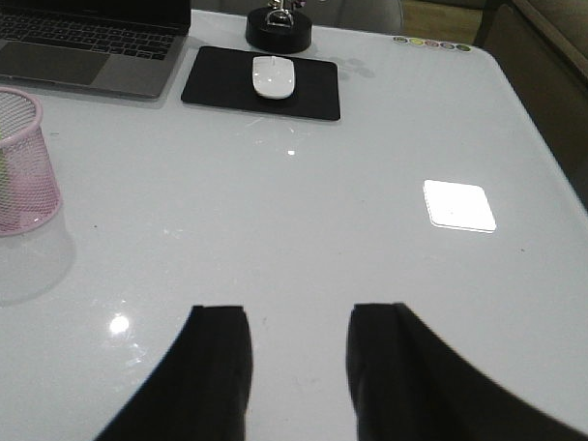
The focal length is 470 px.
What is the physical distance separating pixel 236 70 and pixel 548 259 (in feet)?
1.52

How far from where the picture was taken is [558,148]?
115.2 centimetres

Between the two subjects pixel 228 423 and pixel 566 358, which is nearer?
pixel 228 423

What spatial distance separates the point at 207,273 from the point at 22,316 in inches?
5.70

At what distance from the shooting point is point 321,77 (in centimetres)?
69.2

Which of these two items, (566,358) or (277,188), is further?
(277,188)

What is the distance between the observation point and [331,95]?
66.0 cm

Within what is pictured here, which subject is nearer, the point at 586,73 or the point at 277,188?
the point at 277,188

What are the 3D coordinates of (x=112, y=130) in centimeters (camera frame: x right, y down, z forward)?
(-20.9, -10.4, 54.7)

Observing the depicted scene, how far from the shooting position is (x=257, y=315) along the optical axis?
0.40 metres

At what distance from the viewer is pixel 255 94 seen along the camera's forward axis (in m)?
0.64

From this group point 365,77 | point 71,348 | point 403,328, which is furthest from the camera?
point 365,77

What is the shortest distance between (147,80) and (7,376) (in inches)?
15.83

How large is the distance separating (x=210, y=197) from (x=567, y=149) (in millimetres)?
969

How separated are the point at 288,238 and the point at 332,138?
182 millimetres

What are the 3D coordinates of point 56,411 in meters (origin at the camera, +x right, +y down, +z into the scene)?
(-0.160, 0.128, 0.324)

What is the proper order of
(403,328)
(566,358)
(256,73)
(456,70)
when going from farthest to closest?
(456,70) > (256,73) > (566,358) > (403,328)

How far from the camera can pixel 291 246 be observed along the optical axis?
1.494 ft

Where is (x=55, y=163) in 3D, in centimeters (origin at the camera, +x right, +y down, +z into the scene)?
(-24.8, -5.9, 49.4)

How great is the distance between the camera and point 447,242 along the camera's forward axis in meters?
0.48

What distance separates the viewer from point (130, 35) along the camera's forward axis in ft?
2.27

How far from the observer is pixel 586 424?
14.43 inches

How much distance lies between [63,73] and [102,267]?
1.050 ft
